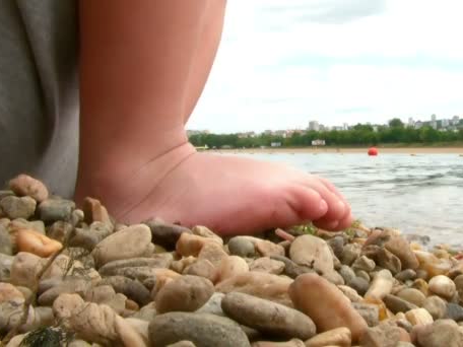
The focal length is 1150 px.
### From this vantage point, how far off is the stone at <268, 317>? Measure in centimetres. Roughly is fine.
44 centimetres

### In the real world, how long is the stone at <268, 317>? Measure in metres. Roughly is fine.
0.04 metres

